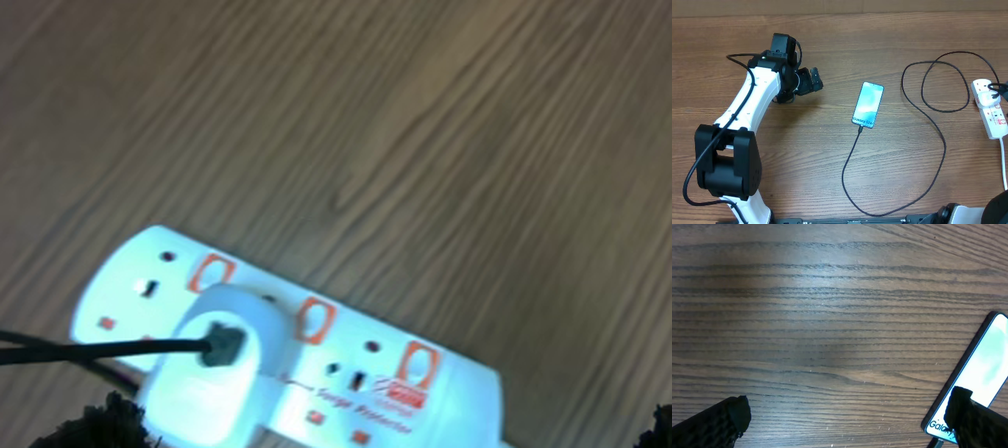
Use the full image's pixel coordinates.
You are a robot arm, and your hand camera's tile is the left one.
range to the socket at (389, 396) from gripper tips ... 5.6in
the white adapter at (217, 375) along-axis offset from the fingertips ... 3.5in
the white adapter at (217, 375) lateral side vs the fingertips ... left
